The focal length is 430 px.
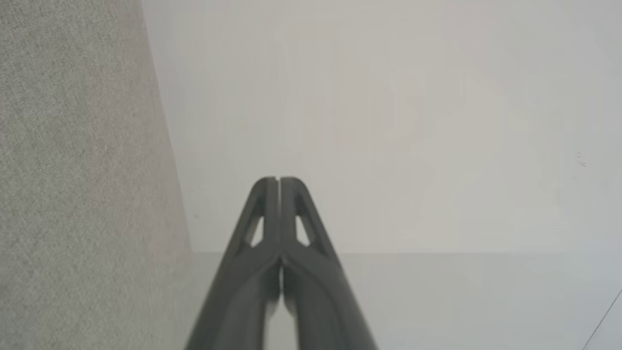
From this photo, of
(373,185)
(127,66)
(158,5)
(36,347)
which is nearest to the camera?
(36,347)

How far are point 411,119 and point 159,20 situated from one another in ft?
1.329

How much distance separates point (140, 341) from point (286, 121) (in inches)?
15.71

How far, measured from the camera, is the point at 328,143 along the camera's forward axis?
0.703 m

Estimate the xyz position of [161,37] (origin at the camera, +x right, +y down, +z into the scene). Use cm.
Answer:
(-21.3, -19.5, 58.0)

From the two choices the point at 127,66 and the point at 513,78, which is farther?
the point at 513,78

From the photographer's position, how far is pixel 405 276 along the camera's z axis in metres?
0.895

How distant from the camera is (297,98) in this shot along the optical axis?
649 mm

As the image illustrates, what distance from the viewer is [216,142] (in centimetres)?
70.2

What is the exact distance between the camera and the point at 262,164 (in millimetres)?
731

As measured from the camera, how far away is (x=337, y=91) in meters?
0.640

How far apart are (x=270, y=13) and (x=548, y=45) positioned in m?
0.391

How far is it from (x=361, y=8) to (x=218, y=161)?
1.139 feet

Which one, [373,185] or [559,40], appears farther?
[373,185]

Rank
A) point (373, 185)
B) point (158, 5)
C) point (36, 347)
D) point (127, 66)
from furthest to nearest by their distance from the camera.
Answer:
point (373, 185), point (158, 5), point (127, 66), point (36, 347)

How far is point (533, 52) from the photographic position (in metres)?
0.599

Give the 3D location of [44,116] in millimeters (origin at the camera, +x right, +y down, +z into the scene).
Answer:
(-136, -29, 208)

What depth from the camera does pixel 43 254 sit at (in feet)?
0.708

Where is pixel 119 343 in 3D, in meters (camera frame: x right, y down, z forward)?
(-0.139, 0.122, 0.318)

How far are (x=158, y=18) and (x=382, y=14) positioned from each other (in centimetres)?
31.0

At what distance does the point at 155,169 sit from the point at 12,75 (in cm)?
21.4

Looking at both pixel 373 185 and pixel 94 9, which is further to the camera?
pixel 373 185

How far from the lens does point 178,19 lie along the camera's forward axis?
565 millimetres
